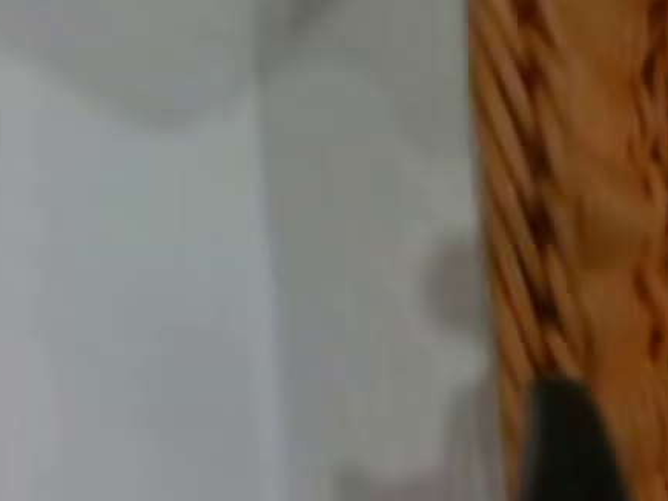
Prompt: Need depth of the spot at (197,180) from the camera. Use cm. Just the number.
Response: 27.8

Prompt: Estimate, in the real 3D scene, the distance from the spot at (291,16) to the spot at (160,229). Use cm. Just the number.
Response: 7.4

Prompt: Along the viewing direction, how far away is the spot at (194,369) (cm)? Just the number.
Response: 27.4

Prompt: I want to know how far the spot at (260,274) is from the camera. Use cm. Just the number.
Response: 27.1

Prompt: How far away does the spot at (291,16) sit from the point where this was shot (cm)? Just the number.
Response: 27.6

